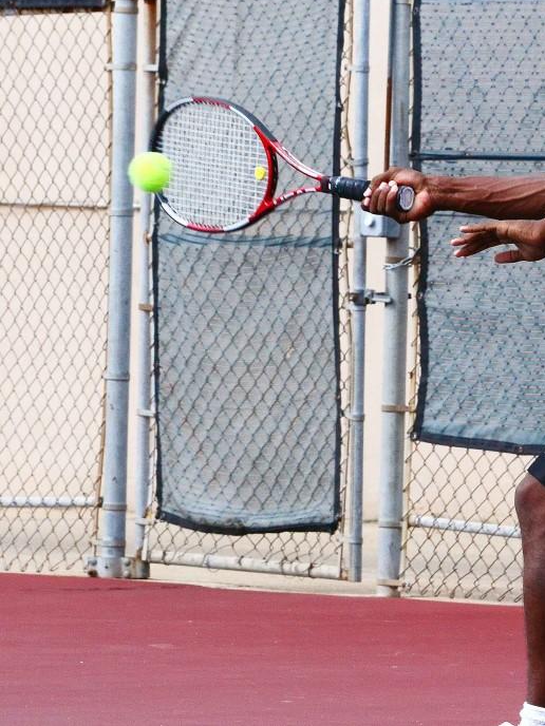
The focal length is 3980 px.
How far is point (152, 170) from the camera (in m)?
10.898
